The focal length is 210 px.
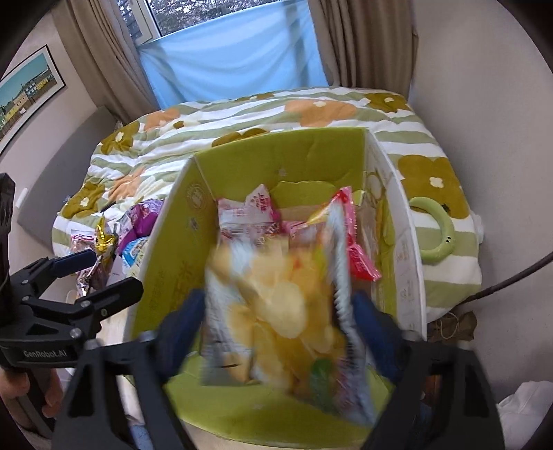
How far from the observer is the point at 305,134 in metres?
0.257

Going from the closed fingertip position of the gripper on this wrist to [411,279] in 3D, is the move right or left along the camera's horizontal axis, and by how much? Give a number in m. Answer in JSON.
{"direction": "right", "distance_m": 0.103}

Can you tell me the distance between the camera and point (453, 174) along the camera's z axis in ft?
1.702

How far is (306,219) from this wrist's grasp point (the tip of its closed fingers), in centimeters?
20.6

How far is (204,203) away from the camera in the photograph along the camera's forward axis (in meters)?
0.305

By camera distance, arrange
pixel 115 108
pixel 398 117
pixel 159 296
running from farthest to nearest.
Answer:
pixel 115 108
pixel 398 117
pixel 159 296

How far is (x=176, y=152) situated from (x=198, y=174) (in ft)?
2.559

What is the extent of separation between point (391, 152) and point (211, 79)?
1343 mm

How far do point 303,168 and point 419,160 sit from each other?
564 millimetres

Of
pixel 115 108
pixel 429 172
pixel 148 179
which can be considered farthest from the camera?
pixel 115 108

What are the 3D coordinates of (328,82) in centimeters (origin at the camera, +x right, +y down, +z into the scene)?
(34.9, -102.2, 111.0)

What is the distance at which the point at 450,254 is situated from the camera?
0.412 metres

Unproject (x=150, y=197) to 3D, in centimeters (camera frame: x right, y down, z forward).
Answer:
(-53.9, -16.4, 78.0)

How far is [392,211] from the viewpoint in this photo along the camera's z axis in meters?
0.184

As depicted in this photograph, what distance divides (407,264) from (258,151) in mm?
236

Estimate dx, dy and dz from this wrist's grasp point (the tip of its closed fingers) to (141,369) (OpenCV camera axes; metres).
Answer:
(-0.048, 0.010, -0.078)

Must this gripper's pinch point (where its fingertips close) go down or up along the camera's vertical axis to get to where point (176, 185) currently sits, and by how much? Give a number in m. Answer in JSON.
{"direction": "up", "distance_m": 0.102}

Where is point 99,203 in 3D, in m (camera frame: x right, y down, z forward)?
(-0.962, -0.175, 0.842)

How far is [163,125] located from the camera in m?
1.040

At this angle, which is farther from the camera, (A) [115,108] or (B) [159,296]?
(A) [115,108]

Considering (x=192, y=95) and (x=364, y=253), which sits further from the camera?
(x=192, y=95)

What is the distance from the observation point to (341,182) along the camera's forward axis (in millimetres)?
300

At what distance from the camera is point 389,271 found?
0.184 metres

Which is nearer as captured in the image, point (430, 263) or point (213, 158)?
point (213, 158)

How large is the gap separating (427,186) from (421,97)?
80.8 centimetres

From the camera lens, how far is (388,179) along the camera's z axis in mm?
194

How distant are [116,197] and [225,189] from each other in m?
0.952
